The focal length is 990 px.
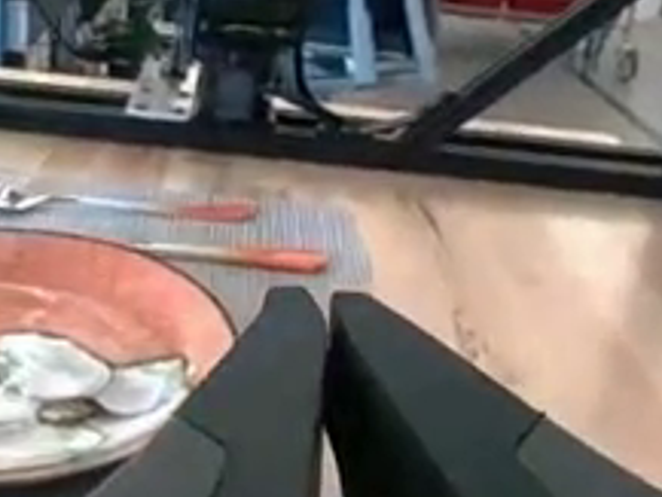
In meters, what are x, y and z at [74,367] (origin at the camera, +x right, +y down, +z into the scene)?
(-0.111, 0.051, 0.423)

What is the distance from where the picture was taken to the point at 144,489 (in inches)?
2.50

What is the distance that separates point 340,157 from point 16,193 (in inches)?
10.50

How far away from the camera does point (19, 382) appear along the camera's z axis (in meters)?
0.41

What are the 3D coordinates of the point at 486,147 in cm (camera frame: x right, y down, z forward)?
(12.1, -8.1, 79.5)

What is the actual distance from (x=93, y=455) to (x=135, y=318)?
0.394 feet

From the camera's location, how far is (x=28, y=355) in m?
0.43

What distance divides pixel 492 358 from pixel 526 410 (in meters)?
0.45

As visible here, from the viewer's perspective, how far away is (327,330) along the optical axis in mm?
95

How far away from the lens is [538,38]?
0.77 meters

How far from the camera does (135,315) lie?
0.47 metres

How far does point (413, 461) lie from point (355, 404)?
14 millimetres

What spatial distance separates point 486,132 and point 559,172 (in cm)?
7.7

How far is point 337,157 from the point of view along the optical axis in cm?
77.7

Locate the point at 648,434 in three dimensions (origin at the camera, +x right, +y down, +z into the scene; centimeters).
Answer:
(14.3, 8.4, 47.6)

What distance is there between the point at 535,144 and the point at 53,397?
0.53 m

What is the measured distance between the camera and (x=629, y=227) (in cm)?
73.8

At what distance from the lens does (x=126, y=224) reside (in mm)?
602
